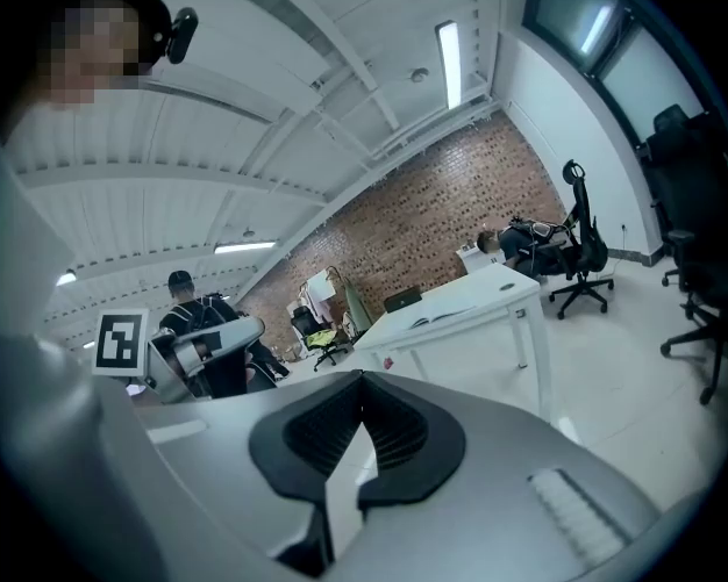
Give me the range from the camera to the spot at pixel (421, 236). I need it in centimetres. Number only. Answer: 256.7
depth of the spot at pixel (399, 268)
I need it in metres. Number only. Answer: 2.860
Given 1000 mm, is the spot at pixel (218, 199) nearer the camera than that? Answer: No.
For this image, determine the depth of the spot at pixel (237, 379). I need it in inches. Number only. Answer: 6.8
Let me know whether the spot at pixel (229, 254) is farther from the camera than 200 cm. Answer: Yes.
